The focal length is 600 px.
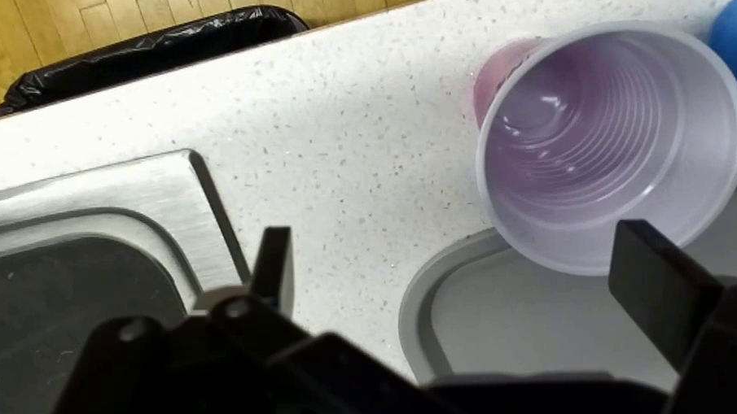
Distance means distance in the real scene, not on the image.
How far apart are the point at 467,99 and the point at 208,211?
160mm

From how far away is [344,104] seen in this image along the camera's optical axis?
0.326 metres

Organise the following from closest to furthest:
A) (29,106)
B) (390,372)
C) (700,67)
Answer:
(390,372)
(700,67)
(29,106)

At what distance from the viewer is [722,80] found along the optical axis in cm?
19.6

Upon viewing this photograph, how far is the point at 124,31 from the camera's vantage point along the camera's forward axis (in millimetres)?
1156

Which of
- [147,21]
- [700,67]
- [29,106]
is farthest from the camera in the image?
[147,21]

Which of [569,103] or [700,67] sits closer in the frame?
[700,67]

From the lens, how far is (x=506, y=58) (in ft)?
0.926

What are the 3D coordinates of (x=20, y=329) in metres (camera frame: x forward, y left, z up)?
(0.530, 0.315, -0.111)

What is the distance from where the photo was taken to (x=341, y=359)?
95 millimetres

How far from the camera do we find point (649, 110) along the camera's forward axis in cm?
25.0

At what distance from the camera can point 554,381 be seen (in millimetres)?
101

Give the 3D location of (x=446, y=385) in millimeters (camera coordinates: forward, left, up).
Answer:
(98, -13, -29)

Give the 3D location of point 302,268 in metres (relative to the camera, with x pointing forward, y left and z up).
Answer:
(0.359, 0.040, -0.037)

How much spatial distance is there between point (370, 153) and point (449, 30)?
0.078 m

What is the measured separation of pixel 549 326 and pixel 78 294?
0.390 m

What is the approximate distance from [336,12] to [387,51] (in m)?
0.885

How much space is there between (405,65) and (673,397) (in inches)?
9.98

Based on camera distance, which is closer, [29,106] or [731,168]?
[731,168]

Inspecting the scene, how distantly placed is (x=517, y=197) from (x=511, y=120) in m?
0.078

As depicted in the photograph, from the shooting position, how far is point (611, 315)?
0.365 meters

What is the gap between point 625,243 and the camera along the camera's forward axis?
158mm

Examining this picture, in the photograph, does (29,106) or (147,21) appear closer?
(29,106)
